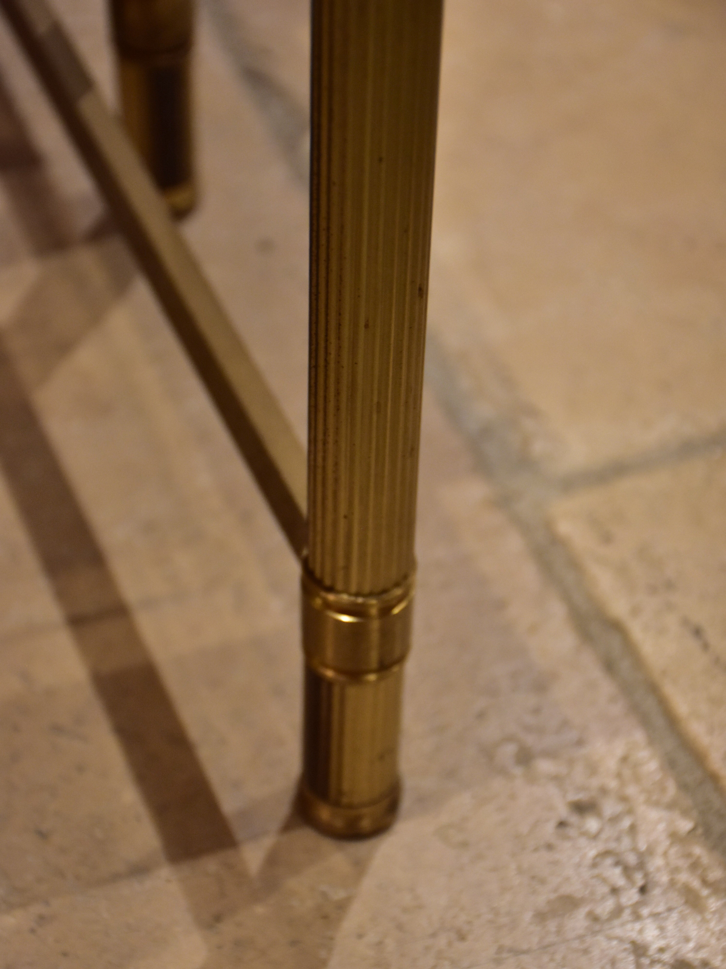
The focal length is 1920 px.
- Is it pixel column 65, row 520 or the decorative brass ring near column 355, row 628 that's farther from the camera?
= pixel column 65, row 520
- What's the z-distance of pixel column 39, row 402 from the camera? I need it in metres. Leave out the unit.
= 0.649
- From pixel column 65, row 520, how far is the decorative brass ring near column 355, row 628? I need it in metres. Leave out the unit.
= 0.163
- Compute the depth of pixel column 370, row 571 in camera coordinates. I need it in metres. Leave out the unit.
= 0.471
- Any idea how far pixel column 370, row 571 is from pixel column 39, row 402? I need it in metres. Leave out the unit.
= 0.216
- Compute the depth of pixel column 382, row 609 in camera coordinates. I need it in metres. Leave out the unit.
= 0.477
